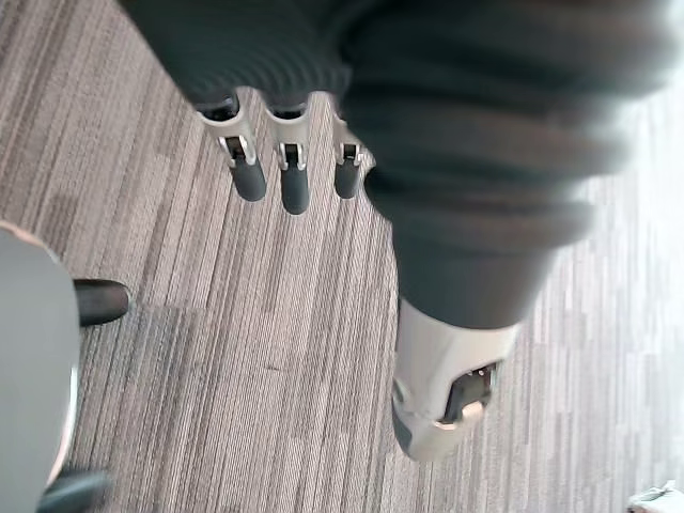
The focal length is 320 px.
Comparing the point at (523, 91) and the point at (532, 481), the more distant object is the point at (532, 481).
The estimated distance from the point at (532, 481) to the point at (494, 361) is 47.6 in.
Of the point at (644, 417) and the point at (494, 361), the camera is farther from the point at (644, 417).
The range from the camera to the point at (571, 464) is 42.4 in.
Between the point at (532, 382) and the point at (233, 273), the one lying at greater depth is the point at (532, 382).
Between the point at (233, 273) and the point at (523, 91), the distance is 23.8 in.
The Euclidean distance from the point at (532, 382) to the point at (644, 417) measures 32.2 in.
